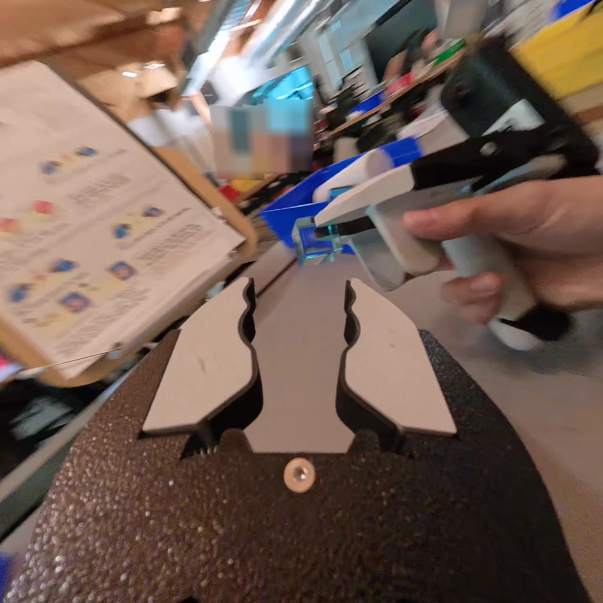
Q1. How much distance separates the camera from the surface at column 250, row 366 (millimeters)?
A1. It's about 76 millimeters away.

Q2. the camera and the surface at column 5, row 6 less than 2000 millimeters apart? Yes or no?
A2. No

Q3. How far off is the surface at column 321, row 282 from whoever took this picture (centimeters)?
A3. 40.7 centimeters, roughly.

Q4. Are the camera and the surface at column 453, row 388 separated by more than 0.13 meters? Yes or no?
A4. No

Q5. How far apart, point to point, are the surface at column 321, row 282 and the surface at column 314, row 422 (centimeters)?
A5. Just about 23.2 centimeters.

